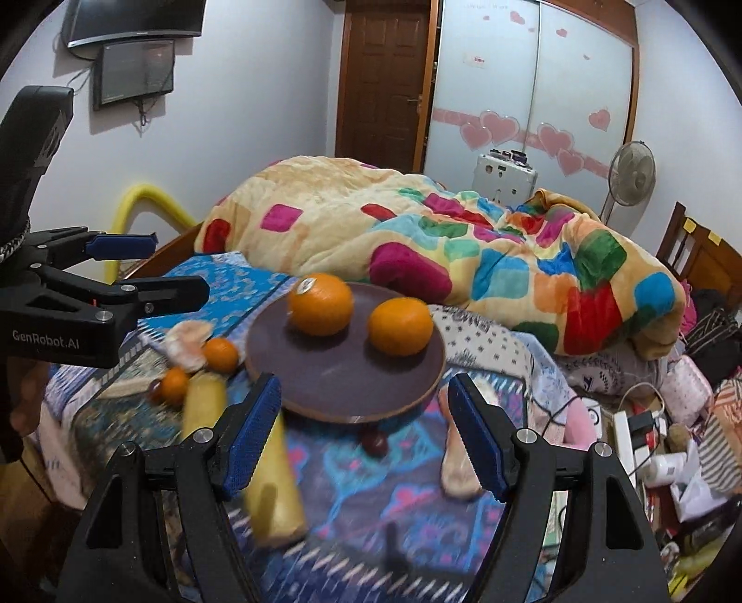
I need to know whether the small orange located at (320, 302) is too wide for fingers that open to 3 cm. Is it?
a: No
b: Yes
b
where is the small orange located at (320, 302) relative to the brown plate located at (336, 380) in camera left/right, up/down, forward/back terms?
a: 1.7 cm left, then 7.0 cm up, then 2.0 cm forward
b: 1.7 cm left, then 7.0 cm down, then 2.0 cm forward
a
